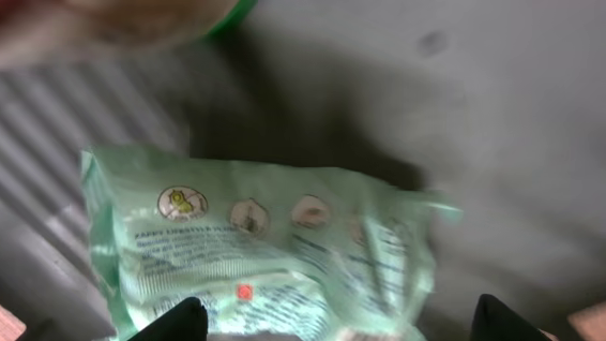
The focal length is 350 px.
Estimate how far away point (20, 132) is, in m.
0.122
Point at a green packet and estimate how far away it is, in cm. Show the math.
Position in the image: (282, 241)
Opposite edges: (260, 332), (271, 164)
Span in the image = sqrt((271 - 260)**2 + (332 - 164)**2) = 168 px
Actual span ~ 5.9 cm
Depth = focal length * actual span / span in the image = 350 * 5.9 / 168 = 12.3 cm
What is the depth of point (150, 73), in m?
0.114
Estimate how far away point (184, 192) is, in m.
0.104
